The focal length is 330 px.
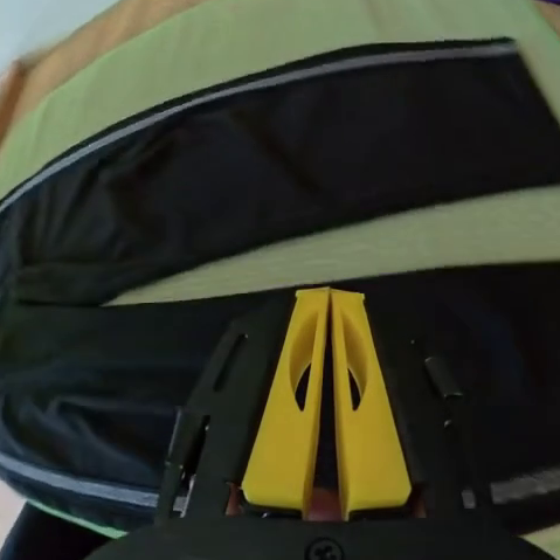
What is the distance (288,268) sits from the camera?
26.9cm

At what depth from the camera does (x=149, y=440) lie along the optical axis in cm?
25.3

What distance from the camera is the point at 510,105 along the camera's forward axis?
23.3cm

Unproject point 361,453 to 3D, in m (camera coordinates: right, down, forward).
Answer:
(0.017, 0.037, 0.063)

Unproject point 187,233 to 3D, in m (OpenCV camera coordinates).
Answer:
(-0.090, -0.045, 0.314)

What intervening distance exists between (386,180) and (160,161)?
25.0 centimetres

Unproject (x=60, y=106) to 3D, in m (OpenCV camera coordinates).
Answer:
(-0.441, -0.342, 0.530)

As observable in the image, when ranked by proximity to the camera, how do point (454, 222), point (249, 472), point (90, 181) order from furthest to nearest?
point (90, 181) > point (454, 222) > point (249, 472)

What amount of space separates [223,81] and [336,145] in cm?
18.6

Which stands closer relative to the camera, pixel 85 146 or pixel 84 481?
pixel 84 481

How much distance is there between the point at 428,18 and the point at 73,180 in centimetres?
50.3

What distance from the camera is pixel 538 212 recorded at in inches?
8.11

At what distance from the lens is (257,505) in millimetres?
56

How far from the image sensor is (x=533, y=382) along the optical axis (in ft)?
0.578

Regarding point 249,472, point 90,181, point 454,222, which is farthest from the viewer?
point 90,181

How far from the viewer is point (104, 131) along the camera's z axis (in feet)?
1.384

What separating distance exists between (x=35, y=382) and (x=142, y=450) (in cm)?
18.6

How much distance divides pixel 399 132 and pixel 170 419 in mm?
315

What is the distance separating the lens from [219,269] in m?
0.293

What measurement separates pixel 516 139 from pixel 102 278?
1.416 ft

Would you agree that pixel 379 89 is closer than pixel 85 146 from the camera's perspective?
Yes

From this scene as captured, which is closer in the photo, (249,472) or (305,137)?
(249,472)

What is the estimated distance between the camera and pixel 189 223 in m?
0.316
